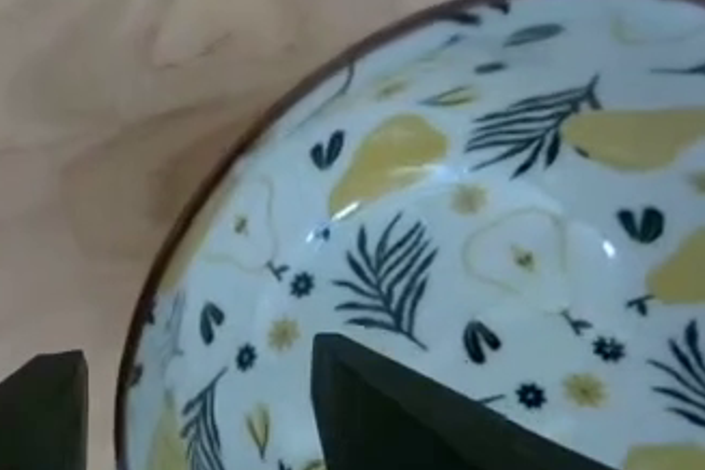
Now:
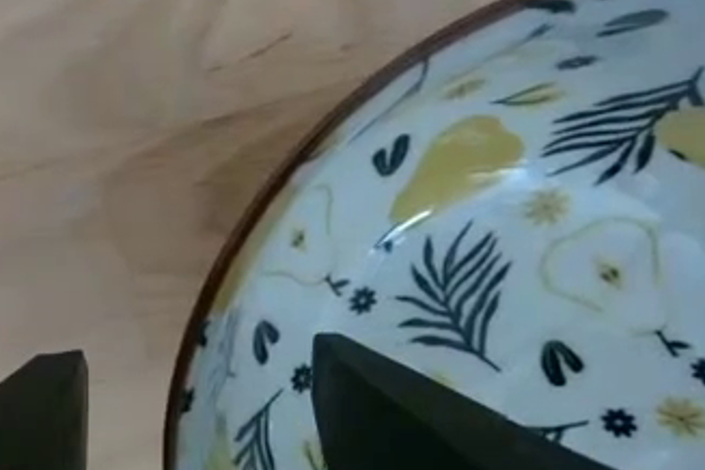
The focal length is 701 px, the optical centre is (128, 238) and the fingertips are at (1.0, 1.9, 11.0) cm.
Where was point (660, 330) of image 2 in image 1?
[566, 311]
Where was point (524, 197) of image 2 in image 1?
[448, 189]
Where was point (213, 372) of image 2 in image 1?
[160, 349]
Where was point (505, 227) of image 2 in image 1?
[432, 217]
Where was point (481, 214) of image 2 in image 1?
[410, 205]
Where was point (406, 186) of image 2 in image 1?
[341, 178]
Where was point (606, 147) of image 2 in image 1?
[519, 145]
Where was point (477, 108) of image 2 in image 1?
[404, 108]
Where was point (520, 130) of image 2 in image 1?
[444, 128]
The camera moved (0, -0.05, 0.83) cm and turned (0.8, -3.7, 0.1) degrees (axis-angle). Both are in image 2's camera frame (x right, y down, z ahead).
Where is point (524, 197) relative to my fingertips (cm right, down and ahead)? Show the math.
In image 1: (448, 189)
Lens distortion: small, but the parallax is too slight for a reliable depth
Depth: about 12.9 cm
Right of the camera = (x - centre x) * depth / focal length = (524 - 128) * 12.9 / 701 = 7.3 cm
Down from the camera = (y - centre y) * depth / focal length = (197 - 238) * 12.9 / 701 = -0.8 cm
From the fingertips = (right, down, depth) - fingertips = (7.3, -0.8, 12.9) - (1.0, 1.9, 11.0) = (6.3, -2.7, 1.9) cm
Would the fingertips close on that exact spot? no
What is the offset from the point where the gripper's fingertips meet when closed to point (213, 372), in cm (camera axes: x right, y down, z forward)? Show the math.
In image 1: (160, 349)
Lens distortion: small
Without the rotation = (160, 349) rotated by (-0.8, 3.7, -0.1) degrees = (206, 360)
Parallax in y = 360 - 372 = -12 px
Pixels from centre = 360 - 238 = 122 px
Depth = (focal length * move down - pixels from centre * move ahead) / parallax = (701 * (-0.05) - 122 * 0.83) / (-12) = (-35.05 - 101.26) / (-12) = -136.31 / (-12) = 11.4 cm
Right of the camera = (x - centre x) * depth / focal length = (213 - 128) * 11.4 / 701 = 1.4 cm
Down from the camera = (y - centre y) * depth / focal length = (372 - 238) * 11.4 / 701 = 2.2 cm
From the fingertips = (right, down, depth) - fingertips = (1.4, 2.2, 11.4) - (1.0, 1.9, 11.0) = (0.4, 0.3, 0.4) cm
Would the fingertips close on that exact spot? yes
